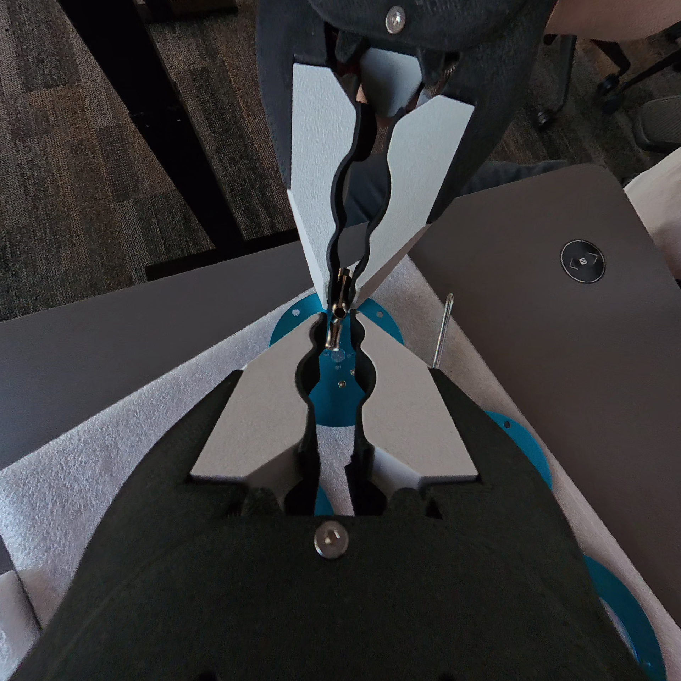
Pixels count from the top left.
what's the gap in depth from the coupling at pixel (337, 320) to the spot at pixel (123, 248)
76cm
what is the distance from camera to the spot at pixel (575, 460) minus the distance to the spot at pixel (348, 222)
-21cm
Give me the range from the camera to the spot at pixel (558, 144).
113cm
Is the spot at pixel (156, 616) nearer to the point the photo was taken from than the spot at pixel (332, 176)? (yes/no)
Yes
